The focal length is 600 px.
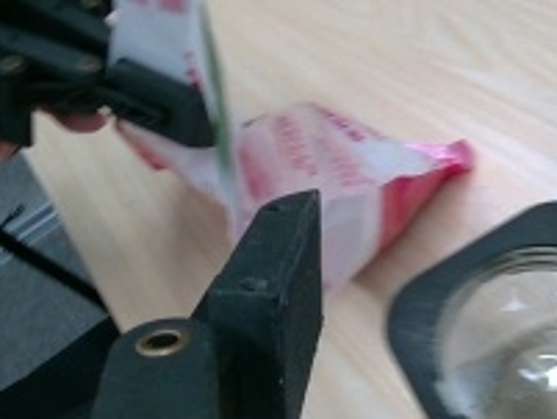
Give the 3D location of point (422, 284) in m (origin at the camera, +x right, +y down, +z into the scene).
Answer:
(0.042, 0.022, 0.171)

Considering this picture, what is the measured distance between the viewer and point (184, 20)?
0.673ft

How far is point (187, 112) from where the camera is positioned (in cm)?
22.0

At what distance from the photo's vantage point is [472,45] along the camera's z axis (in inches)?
13.49

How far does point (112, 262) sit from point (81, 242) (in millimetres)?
29

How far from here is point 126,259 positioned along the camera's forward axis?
0.35 m

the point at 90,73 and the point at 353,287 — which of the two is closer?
the point at 90,73

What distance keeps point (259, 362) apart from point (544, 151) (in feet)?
0.82

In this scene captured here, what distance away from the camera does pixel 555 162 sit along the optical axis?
273 millimetres

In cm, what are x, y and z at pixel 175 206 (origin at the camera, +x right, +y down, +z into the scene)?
(-5.5, -0.2, 35.6)

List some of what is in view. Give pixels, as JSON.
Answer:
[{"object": "packet", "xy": [333, 165]}, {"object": "container", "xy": [514, 395]}]

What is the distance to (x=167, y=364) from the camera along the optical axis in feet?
0.22

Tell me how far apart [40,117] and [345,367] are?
12.16 inches

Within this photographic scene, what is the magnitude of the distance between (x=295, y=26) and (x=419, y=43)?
96 millimetres

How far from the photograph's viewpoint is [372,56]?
0.37 metres

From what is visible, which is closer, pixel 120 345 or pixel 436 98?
pixel 120 345

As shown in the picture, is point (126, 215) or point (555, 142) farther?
point (126, 215)

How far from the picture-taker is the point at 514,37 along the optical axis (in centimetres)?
33.4
